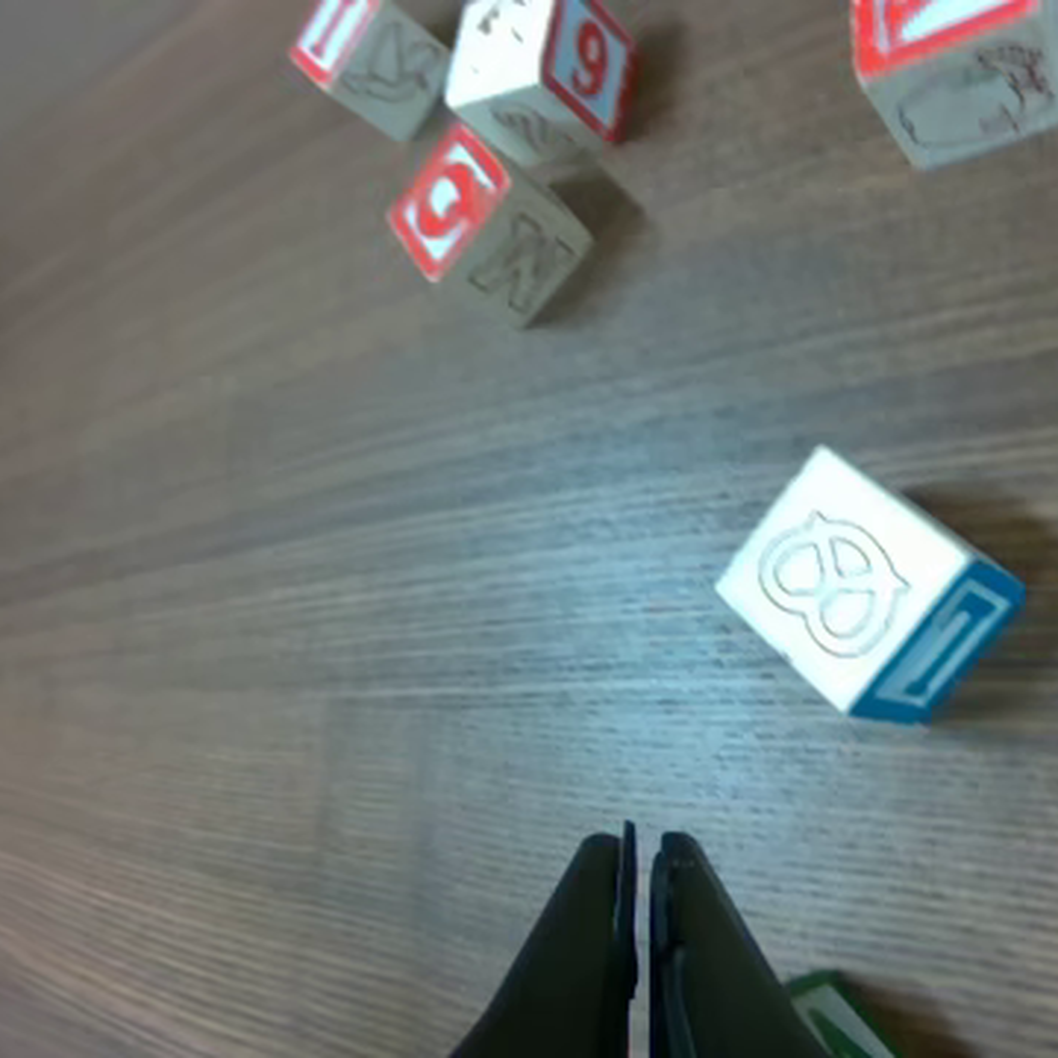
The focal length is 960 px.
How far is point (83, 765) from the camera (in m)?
0.32
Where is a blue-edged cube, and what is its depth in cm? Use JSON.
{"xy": [880, 603], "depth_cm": 13.6}
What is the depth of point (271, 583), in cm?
27.7
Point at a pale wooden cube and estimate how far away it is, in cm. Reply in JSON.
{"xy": [965, 60], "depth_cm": 15.3}
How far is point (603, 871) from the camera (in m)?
0.08
